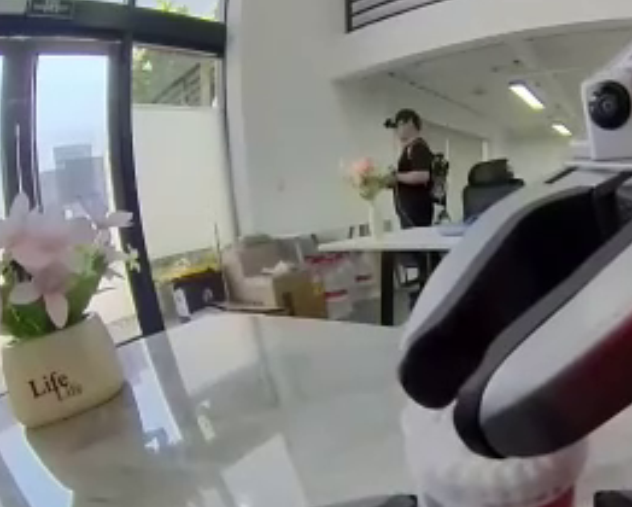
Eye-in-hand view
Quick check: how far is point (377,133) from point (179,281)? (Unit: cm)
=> 247.9 cm
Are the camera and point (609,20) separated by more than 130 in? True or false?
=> false
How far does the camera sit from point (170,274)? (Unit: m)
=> 2.762 m
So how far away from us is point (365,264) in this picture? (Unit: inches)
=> 136.8 in
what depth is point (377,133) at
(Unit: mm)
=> 3966 mm
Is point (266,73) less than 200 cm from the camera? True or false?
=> false
